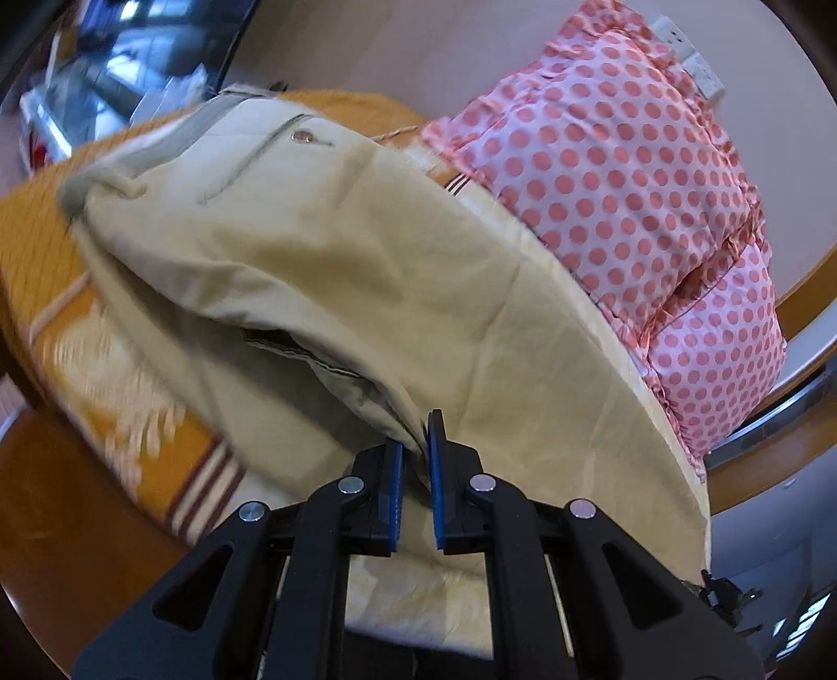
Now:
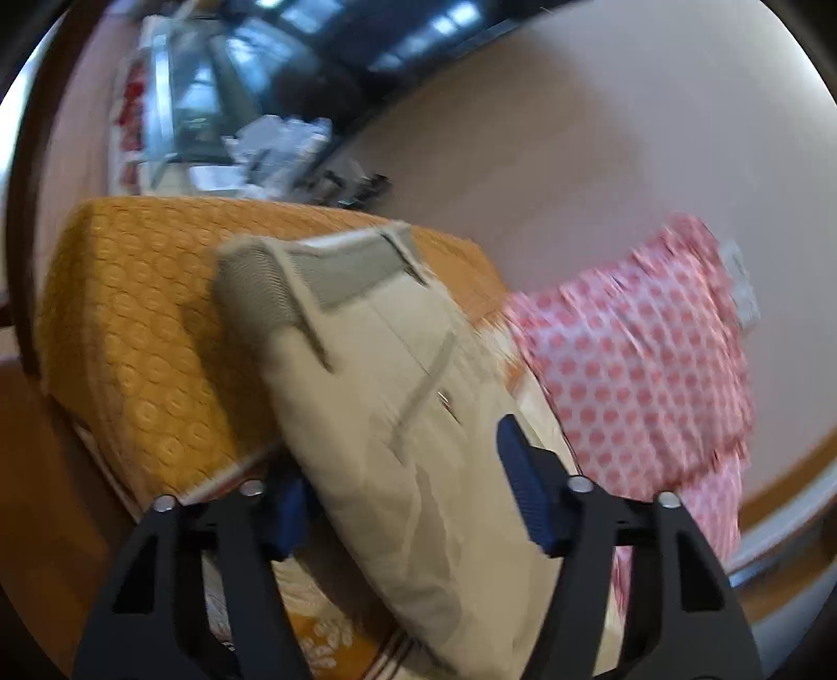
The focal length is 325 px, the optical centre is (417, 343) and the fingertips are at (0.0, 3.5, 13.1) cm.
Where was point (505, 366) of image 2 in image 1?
[424, 172]
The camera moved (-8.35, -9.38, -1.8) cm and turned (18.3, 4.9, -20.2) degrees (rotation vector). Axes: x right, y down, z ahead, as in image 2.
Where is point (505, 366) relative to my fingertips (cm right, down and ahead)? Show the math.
Match in image 1: (424, 172)
Lens distortion: noticeable, but triangulation still works here
Corrected for the turn = (424, 172) rotated by (-18.3, -4.9, 20.2) degrees = (433, 294)
Parallax in x = 433 - 505 = -72 px
Pixels from centre = 433 - 417 = 16 px
Depth = (focal length * move right - pixels from centre * move ahead) / parallax = (325 * (-8.35) - 16 * (-1.8)) / (-72) = (-2713.75 - (-28.8)) / (-72) = -2684.95 / (-72) = 37.3 cm
Right of the camera ~ 10.3 cm
Down from the camera ~ 2.7 cm
From the fingertips = (right, down, depth) - fingertips = (10.3, 2.7, 37.3) - (0.0, 3.5, 13.1) = (10.3, -0.8, 24.2) cm
Between the fingers? no
